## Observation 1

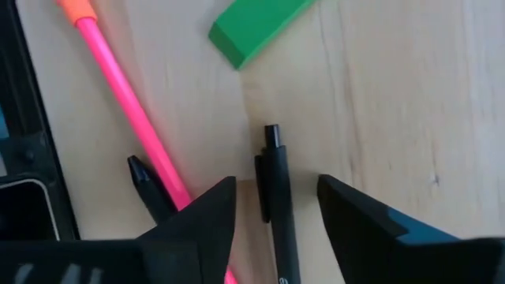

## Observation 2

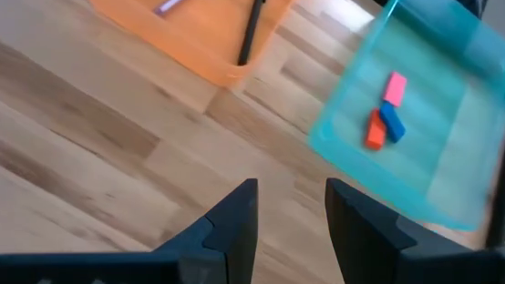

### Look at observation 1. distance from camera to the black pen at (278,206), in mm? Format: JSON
{"answer_mm": 101}

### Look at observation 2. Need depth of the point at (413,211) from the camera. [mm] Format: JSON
{"answer_mm": 313}

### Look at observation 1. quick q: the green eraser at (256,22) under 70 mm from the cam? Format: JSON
{"answer": false}

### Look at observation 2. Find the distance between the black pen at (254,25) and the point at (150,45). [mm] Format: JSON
{"answer_mm": 116}

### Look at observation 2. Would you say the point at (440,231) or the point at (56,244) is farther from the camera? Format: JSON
{"answer": "point at (440,231)"}

